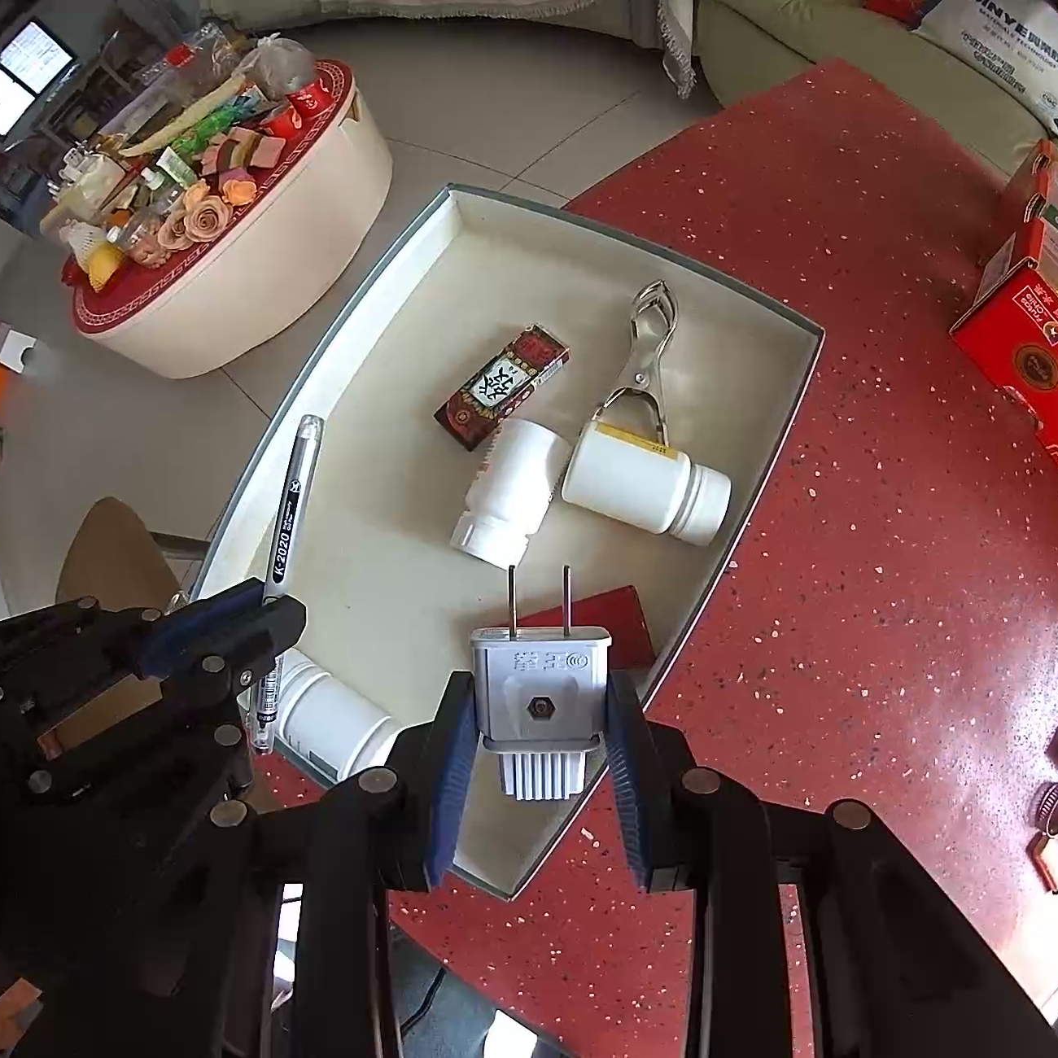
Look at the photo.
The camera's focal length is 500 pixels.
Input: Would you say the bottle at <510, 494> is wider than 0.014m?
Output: Yep
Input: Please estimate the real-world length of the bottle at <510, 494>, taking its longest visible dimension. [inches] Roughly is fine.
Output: 2in
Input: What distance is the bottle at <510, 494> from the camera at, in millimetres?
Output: 191mm
